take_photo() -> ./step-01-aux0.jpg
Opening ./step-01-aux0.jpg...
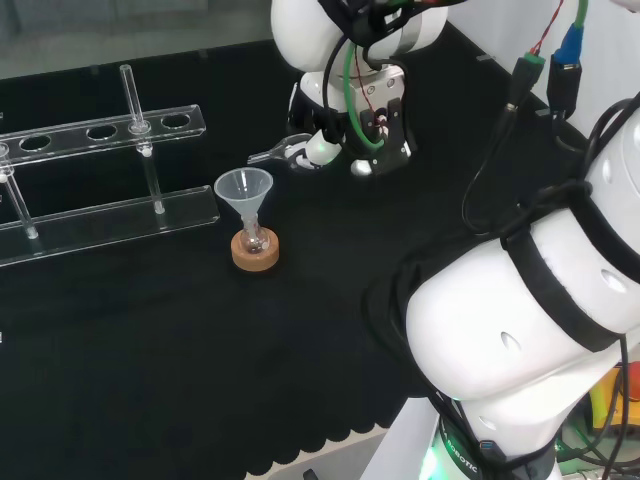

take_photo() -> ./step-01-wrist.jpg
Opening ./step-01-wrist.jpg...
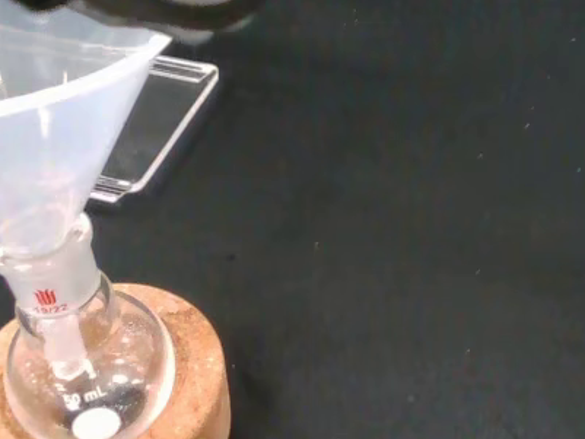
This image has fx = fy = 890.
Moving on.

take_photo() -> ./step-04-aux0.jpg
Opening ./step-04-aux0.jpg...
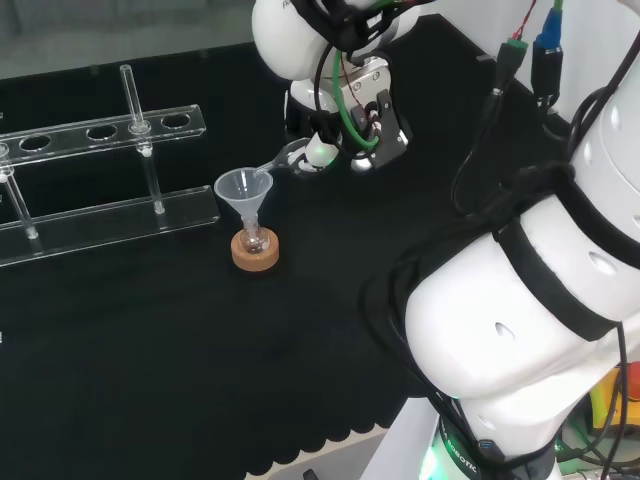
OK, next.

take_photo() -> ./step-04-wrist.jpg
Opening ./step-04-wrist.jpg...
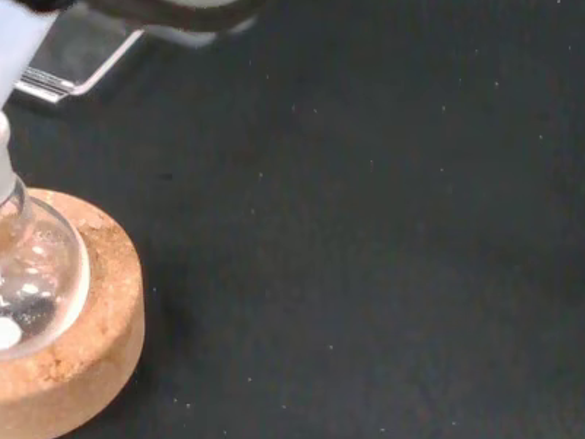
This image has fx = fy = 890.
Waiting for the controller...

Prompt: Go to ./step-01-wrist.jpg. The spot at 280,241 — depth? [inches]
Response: 14.1 inches

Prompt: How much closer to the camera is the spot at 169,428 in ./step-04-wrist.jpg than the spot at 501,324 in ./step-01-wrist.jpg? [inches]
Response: 2.0 inches

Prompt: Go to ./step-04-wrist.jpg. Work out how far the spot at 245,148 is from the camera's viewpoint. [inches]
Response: 14.0 inches

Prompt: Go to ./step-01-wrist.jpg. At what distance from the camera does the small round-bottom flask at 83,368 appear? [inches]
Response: 10.2 inches

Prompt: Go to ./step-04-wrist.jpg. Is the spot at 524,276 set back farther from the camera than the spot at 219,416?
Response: yes

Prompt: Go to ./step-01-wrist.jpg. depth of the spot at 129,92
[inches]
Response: 7.6 inches

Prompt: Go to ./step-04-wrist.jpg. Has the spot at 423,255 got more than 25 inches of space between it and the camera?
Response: no

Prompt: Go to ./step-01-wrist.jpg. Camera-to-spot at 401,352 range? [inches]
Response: 12.6 inches

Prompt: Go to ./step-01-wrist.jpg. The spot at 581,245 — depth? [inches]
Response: 13.9 inches

